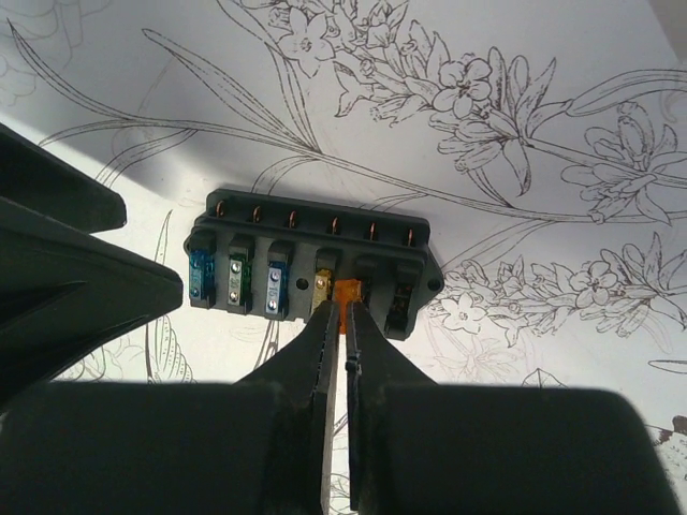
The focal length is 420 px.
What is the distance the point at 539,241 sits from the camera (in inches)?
6.98

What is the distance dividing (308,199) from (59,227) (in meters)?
0.098

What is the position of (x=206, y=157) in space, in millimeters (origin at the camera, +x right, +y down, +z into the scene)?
(-60, -44, 179)

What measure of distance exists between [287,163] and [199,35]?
0.058 meters

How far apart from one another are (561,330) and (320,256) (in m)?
0.117

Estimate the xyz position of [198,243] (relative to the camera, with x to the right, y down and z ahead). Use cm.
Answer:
(-5.7, -0.7, 16.3)

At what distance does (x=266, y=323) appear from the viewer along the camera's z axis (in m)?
0.205

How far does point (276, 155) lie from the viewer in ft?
0.576

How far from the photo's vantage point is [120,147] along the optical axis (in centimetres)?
18.1

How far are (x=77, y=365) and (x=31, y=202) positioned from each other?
0.120 meters

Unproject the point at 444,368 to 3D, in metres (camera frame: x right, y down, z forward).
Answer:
(0.047, 0.052, 0.204)

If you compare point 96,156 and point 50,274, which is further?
point 96,156

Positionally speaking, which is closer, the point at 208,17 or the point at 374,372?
the point at 374,372

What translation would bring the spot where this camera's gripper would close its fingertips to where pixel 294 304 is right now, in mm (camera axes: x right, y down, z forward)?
(-15, 0, 21)

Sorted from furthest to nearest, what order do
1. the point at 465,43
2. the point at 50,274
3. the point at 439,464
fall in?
1. the point at 465,43
2. the point at 50,274
3. the point at 439,464

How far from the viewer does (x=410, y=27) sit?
0.504 ft

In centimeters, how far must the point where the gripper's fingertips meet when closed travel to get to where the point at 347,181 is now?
5.8

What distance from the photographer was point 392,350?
0.097 m

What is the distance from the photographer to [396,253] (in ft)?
0.530

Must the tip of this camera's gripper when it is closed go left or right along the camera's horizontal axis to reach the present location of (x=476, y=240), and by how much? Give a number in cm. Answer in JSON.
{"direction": "right", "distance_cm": 6.1}

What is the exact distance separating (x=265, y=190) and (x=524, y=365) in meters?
0.144

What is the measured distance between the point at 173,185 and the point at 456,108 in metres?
0.123

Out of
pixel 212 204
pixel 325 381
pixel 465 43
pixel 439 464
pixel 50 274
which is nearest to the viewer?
pixel 439 464

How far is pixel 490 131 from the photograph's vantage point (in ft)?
0.537

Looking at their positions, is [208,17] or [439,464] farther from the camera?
[208,17]

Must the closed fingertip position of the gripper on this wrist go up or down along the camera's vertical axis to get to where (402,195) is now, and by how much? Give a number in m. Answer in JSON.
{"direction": "up", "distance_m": 0.045}

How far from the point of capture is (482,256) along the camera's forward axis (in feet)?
0.597
